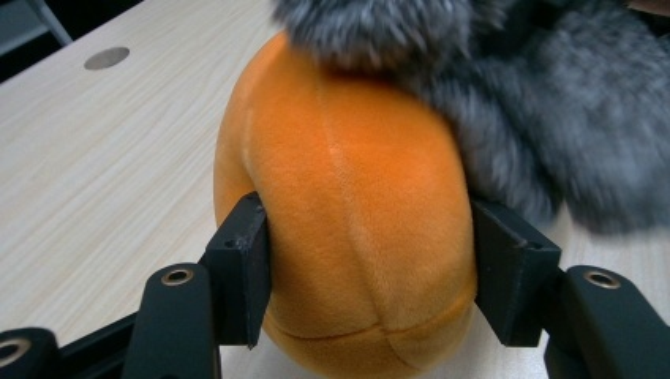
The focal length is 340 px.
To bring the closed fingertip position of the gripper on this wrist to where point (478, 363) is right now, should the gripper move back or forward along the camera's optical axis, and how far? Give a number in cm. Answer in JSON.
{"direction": "forward", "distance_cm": 3.5}

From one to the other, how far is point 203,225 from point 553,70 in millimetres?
195

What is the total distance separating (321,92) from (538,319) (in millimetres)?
71

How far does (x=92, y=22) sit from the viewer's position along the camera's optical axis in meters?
1.755

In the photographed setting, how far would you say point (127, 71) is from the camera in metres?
0.357

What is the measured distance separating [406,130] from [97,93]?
0.366m

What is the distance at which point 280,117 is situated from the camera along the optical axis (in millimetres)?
84

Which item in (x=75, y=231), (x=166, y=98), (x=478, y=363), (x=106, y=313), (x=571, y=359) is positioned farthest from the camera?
(x=166, y=98)

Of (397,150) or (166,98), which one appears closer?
(397,150)

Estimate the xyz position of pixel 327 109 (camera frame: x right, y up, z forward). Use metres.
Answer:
(-0.002, 0.019, 0.081)

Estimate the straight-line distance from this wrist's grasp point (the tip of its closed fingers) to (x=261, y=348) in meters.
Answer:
0.096

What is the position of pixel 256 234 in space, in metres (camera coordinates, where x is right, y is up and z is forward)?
(-0.017, -0.010, 0.076)

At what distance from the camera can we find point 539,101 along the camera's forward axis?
0.311ft

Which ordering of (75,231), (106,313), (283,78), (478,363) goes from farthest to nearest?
(75,231)
(106,313)
(478,363)
(283,78)

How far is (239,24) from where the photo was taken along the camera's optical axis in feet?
1.307

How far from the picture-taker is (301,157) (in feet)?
0.260

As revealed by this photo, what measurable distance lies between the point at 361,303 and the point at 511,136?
0.179 feet

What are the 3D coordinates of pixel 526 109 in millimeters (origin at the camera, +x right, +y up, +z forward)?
(55, 23, 98)

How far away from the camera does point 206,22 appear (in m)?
0.411

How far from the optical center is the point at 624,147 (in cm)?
8.9

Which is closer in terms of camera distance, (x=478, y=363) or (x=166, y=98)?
(x=478, y=363)

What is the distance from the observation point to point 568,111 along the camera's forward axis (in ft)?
0.306

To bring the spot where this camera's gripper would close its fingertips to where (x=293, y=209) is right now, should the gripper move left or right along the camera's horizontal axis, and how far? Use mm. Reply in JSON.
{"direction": "left", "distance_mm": 19}

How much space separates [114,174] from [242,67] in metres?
0.153

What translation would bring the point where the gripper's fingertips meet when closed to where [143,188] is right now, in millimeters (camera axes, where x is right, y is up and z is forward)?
(-145, 8, 128)

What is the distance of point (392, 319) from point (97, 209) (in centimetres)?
23.6

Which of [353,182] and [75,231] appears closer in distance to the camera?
[353,182]
